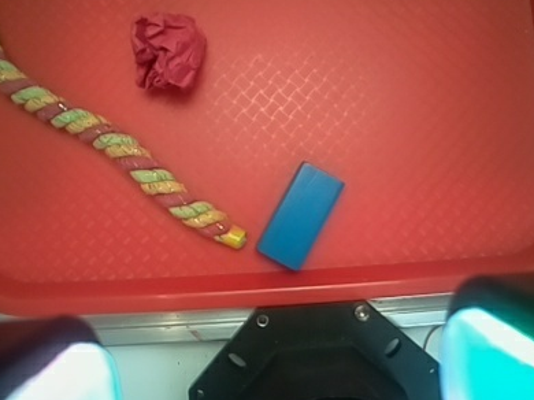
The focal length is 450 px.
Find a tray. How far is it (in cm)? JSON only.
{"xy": [416, 54], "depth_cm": 29.4}
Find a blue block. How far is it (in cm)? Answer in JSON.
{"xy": [300, 215], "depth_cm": 27.0}
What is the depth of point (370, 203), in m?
0.286
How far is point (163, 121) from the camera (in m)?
0.285
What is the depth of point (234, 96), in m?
0.288
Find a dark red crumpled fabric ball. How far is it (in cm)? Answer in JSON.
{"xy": [171, 52], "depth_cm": 24.8}
